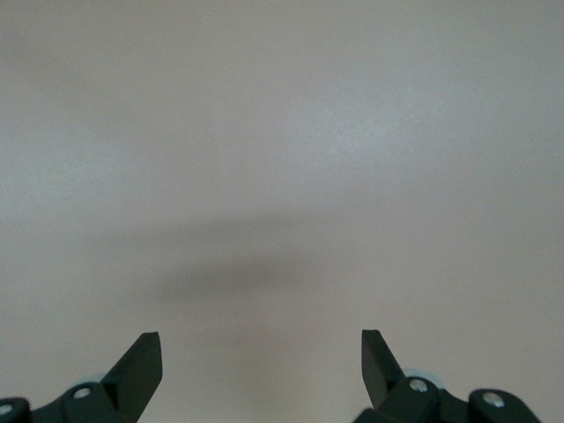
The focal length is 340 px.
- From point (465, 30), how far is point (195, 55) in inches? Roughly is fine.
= 17
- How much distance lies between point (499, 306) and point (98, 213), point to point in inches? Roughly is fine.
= 29
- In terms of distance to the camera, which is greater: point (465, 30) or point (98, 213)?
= point (98, 213)
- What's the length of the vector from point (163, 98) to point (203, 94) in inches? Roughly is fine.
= 3
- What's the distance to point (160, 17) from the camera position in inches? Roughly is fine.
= 23
